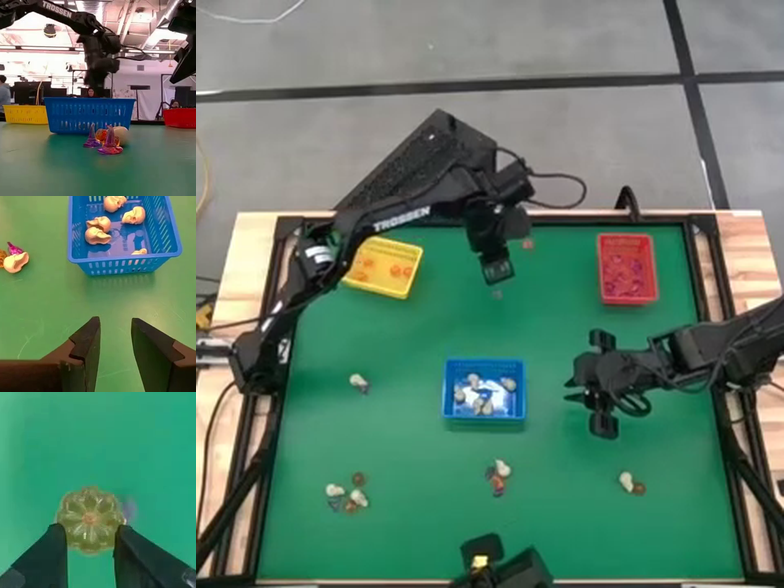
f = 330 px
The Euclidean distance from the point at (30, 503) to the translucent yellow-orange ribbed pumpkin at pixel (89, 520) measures eight centimetres.
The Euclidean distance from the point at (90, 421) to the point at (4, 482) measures six centimetres.
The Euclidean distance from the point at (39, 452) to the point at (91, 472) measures three centimetres.
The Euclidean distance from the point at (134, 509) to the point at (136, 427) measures five centimetres.
